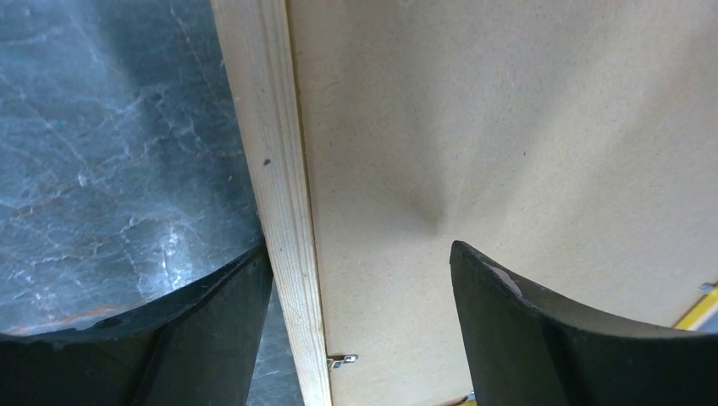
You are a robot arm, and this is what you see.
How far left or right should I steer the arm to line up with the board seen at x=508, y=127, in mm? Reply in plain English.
The lateral shift required before the jaws line up with the board seen at x=508, y=127 is 56 millimetres right.
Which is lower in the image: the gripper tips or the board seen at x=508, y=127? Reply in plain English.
In the image, the gripper tips appear lower than the board seen at x=508, y=127.
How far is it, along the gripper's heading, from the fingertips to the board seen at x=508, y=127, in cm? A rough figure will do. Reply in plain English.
Along the gripper's pointing direction, the board seen at x=508, y=127 lies ahead of the fingertips by 3 centimetres.
